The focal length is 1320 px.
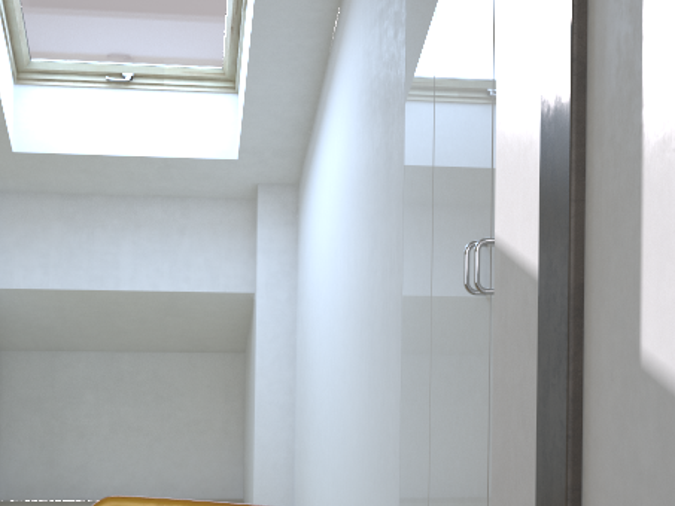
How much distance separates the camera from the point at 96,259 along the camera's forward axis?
672cm

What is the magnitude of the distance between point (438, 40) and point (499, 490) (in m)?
1.62

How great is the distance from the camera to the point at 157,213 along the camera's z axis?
677cm

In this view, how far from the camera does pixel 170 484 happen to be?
7.54 metres

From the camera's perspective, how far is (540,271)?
1.74 metres

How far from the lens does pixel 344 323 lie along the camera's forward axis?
4.97 metres

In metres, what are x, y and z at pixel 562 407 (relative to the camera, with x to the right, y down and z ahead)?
(0.28, 0.19, 1.63)

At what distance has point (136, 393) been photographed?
7544 millimetres

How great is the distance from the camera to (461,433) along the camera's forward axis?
9.80 ft

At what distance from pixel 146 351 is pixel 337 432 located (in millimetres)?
2685

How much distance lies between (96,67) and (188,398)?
6.97 ft

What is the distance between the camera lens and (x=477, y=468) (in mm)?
2815

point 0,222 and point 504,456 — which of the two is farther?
point 0,222

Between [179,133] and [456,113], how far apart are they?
3462mm

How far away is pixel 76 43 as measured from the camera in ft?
20.3

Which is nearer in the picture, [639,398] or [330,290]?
[639,398]

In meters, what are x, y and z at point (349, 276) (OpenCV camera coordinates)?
(0.04, 0.09, 4.89)

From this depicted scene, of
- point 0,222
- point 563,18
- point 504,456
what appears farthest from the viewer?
point 0,222

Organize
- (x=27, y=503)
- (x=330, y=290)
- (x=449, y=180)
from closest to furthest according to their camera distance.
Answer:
(x=449, y=180) < (x=330, y=290) < (x=27, y=503)

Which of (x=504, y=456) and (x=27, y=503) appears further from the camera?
(x=27, y=503)

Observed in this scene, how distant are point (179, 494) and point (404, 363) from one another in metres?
4.09

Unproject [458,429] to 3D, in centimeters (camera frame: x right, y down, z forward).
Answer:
(28, 41, 302)

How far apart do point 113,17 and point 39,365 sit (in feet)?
7.70
